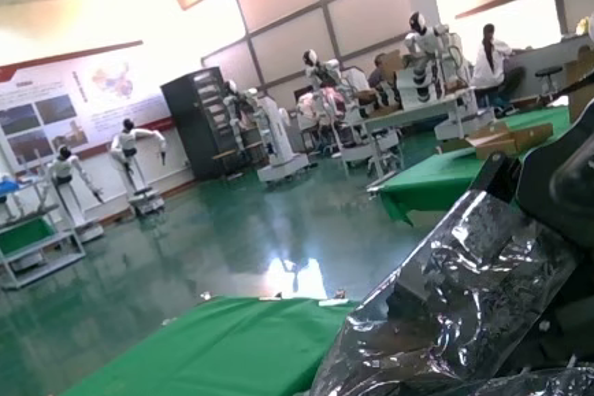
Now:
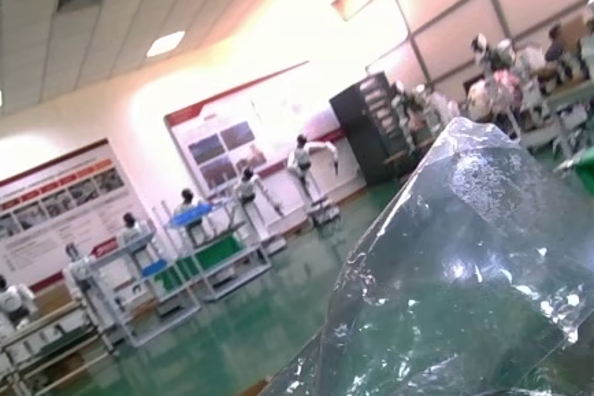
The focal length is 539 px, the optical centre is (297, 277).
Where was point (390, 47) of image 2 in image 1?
[227, 43]
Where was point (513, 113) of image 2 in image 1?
[336, 128]
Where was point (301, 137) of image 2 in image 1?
[128, 121]
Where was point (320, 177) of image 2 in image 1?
[146, 165]
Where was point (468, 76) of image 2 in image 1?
[299, 86]
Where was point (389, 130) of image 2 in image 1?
[220, 127]
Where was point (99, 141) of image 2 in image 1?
out of view
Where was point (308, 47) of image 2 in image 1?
[142, 27]
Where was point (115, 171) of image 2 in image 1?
out of view
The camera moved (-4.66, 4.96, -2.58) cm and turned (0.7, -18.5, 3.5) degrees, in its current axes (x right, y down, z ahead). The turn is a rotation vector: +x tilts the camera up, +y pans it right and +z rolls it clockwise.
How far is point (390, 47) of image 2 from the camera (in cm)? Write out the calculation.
Same point in image 1: (227, 43)
Lens distortion: small
With the camera's turn undone = (227, 43) rotated by (-0.7, 18.5, -3.5) degrees = (388, 49)
Parallax in x = 388 − 390 = -2 px, too small to triangulate
Depth by eye ≈ 844.6 cm
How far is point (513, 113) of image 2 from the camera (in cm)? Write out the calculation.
Same point in image 1: (336, 128)
Lens distortion: small
With the camera's turn undone = (336, 128) rotated by (-0.7, 18.5, -3.5) degrees = (511, 116)
Parallax in y = 116 − 113 = 3 px, too small to triangulate
Depth by eye ≈ 628.7 cm
